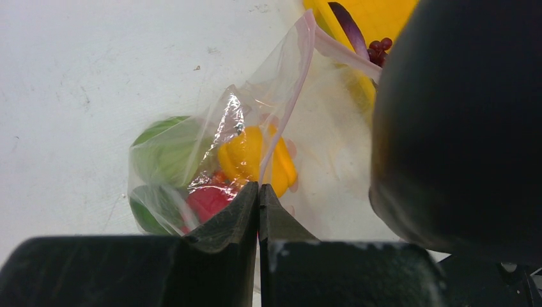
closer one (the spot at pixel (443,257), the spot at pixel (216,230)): the spot at pixel (216,230)
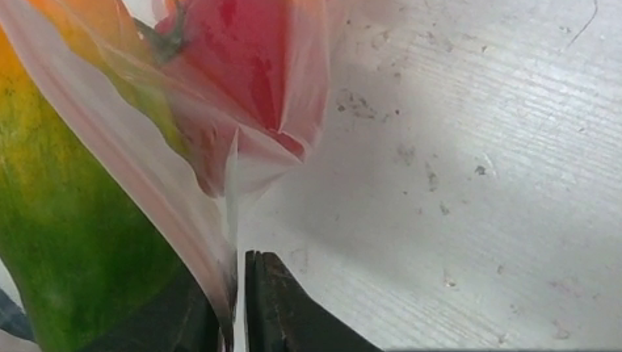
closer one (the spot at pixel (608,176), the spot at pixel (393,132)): the spot at pixel (608,176)
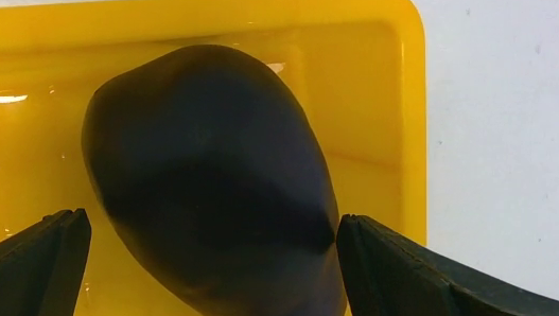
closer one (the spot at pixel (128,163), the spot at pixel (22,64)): the spot at pixel (128,163)
